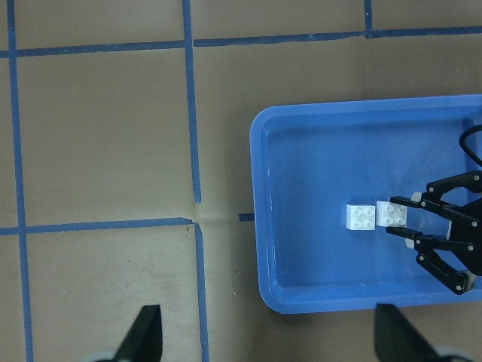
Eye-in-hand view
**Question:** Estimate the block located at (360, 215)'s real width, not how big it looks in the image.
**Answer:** about 3.6 centimetres

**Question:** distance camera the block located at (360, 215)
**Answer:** about 45.5 centimetres

